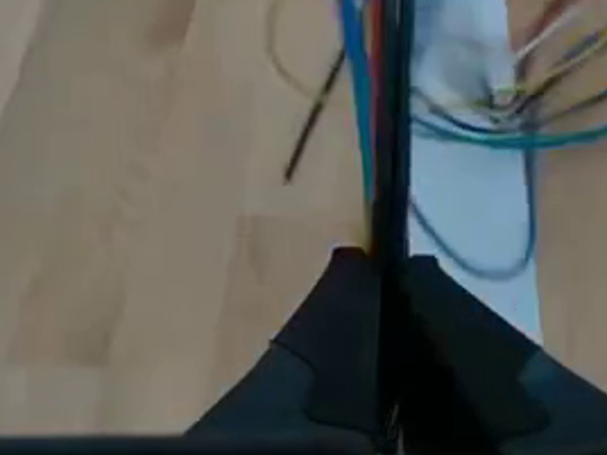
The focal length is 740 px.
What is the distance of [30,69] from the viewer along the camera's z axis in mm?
373

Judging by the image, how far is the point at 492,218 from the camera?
0.951 ft

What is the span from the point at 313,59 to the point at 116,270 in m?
0.13

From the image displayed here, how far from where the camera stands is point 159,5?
0.38m

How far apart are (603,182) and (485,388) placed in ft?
0.81

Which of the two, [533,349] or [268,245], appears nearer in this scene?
[533,349]

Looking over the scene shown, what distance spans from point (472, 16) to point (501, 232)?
0.11 m

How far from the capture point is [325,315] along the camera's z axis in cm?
8.4

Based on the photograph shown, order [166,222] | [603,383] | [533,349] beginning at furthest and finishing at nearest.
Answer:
[166,222] → [603,383] → [533,349]

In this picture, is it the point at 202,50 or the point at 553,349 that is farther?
the point at 202,50

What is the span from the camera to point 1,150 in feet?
1.16

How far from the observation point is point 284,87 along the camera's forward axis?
34.0 centimetres

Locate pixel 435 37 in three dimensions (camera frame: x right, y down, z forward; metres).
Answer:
(0.060, -0.087, 0.329)

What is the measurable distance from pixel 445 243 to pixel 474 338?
0.701ft

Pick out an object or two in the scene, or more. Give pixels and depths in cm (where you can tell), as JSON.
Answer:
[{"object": "cables", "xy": [370, 91]}, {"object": "flat white plastic strip", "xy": [479, 229], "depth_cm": 28.9}]

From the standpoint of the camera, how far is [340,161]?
31.7cm

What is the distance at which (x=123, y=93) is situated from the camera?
0.35 m

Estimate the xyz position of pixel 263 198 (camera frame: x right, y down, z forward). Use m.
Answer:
(-0.017, -0.013, 0.316)
